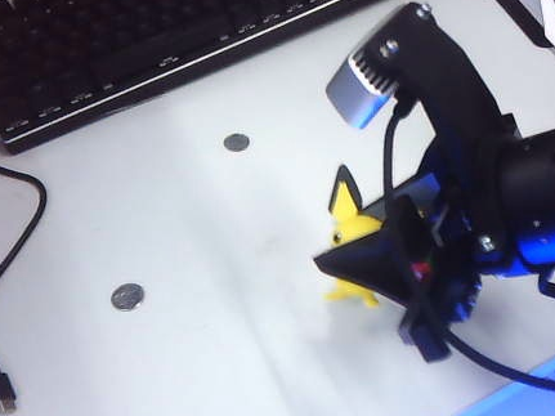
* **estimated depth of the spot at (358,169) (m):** 0.411
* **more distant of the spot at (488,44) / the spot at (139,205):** spot at (488,44)
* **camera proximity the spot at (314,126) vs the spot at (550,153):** spot at (550,153)
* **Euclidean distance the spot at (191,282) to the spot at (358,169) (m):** 0.142
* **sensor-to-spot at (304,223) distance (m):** 0.382
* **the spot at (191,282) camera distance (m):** 0.357
